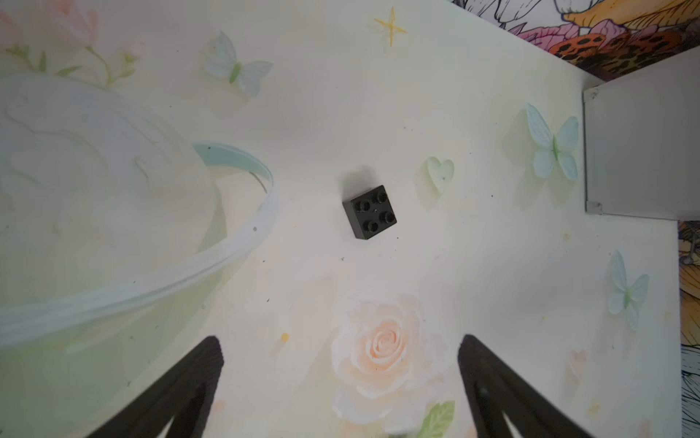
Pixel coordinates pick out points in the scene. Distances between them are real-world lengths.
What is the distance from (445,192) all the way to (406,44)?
142 millimetres

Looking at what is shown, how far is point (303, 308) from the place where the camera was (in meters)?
0.19

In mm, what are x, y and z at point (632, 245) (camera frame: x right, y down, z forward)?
(444, 48, 376)

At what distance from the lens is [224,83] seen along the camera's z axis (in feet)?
0.59

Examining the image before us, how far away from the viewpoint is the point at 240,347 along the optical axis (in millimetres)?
176

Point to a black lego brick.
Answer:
(369, 212)

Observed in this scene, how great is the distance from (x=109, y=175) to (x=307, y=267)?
0.14 metres

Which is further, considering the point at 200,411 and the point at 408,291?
the point at 408,291

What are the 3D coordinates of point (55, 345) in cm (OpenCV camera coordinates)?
(-16.6, 7.2, 14.2)

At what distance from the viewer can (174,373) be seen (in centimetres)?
7.2

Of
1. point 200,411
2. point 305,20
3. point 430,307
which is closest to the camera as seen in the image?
point 200,411

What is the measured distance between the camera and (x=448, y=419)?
23.8 centimetres

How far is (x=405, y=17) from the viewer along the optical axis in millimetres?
242

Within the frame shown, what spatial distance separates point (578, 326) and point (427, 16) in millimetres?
399

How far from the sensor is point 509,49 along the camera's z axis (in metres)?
0.29

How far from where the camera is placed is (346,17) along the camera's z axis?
8.60 inches

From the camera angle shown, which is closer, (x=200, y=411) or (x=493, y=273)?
(x=200, y=411)
